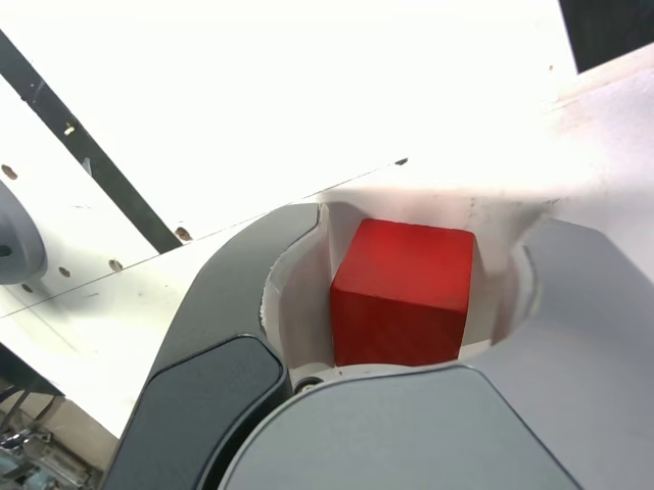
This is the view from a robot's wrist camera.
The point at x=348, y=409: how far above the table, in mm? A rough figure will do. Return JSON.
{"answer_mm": 92}

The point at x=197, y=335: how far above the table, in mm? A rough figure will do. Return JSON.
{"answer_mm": 83}

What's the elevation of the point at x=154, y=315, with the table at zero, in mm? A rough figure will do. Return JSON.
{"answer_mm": 0}

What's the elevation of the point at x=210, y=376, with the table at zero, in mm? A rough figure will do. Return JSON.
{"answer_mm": 91}

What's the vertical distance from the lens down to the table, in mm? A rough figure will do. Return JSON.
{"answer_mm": 122}

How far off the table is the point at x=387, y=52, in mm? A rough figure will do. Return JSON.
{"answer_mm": 0}

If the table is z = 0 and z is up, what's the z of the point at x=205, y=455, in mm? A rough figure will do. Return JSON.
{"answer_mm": 103}

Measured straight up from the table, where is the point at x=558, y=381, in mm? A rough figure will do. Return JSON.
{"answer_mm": 80}

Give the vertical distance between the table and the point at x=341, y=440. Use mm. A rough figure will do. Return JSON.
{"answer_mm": 97}

